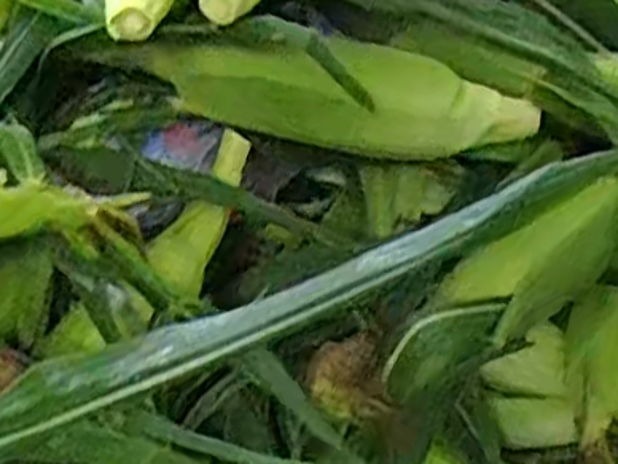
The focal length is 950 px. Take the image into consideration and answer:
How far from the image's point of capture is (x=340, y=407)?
48.7 cm

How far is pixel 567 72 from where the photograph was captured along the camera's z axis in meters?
0.597

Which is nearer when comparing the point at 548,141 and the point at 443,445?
the point at 443,445

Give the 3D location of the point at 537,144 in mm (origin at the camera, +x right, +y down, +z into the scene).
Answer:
(145, -56, 601)

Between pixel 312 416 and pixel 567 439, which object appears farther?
pixel 567 439

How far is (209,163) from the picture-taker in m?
0.546

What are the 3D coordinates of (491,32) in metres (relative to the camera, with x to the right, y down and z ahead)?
(0.116, -0.126, 0.600)

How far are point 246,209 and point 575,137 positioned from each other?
0.215 metres

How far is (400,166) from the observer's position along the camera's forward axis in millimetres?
592

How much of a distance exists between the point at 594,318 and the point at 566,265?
0.125 feet

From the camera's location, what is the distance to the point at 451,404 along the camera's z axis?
1.700 feet

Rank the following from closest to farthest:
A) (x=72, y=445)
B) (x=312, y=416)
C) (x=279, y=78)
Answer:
(x=72, y=445)
(x=312, y=416)
(x=279, y=78)

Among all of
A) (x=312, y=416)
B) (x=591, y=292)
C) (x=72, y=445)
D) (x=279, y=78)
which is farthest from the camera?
(x=591, y=292)

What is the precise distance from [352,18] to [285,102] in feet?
0.411

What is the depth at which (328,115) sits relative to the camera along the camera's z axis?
21.64 inches

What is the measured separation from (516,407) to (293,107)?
0.226 m

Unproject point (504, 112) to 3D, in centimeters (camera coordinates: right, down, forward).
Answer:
(12.4, -7.6, 59.8)

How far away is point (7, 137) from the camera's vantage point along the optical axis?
1.402ft

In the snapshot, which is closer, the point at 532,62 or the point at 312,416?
the point at 312,416

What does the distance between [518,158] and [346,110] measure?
0.427 feet

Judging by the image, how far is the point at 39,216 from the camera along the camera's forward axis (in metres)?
0.431

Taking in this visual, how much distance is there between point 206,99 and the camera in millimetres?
555

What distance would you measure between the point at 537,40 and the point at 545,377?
0.212 metres
